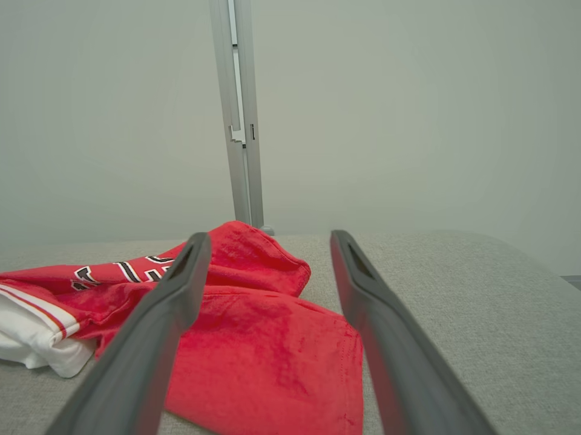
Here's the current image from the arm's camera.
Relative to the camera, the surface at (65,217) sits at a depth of 73 cm.
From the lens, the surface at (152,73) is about 61 cm away.
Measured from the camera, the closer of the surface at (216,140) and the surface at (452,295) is the surface at (452,295).
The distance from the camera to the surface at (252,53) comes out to 61 cm.
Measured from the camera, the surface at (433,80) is 65 cm away.
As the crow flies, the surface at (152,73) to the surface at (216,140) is 19 cm.
